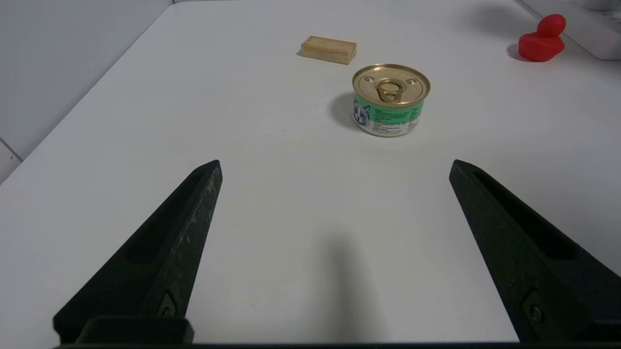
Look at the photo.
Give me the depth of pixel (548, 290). Roughly 8.0 centimeters.
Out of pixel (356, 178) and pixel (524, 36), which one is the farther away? Pixel (524, 36), it's more distant.
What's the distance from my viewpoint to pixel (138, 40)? It's about 51.5 centimeters away.
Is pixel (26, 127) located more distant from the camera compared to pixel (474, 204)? Yes.
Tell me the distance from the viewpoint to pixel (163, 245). It's about 8.9 centimeters away.
